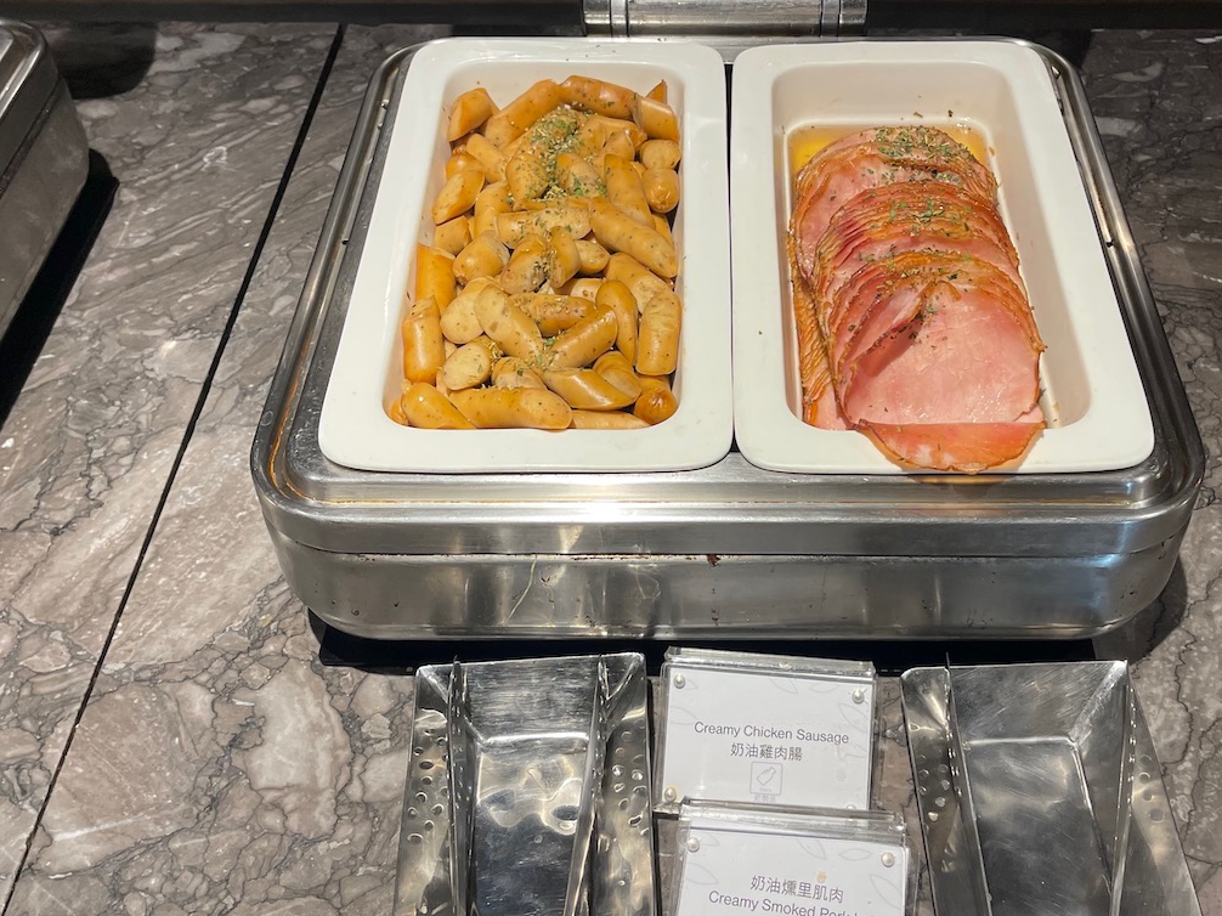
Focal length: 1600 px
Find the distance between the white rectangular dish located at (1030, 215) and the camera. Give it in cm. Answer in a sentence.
From where the picture was taken, the white rectangular dish located at (1030, 215) is about 77.5cm away.

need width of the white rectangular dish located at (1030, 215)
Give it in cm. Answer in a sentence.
For the white rectangular dish located at (1030, 215), the width is 20.8cm.

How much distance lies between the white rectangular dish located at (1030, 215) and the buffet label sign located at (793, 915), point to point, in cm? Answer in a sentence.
The actual distance between the white rectangular dish located at (1030, 215) and the buffet label sign located at (793, 915) is close to 35.2cm.

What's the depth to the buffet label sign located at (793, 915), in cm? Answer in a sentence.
The buffet label sign located at (793, 915) has a depth from the camera of 63.3cm.

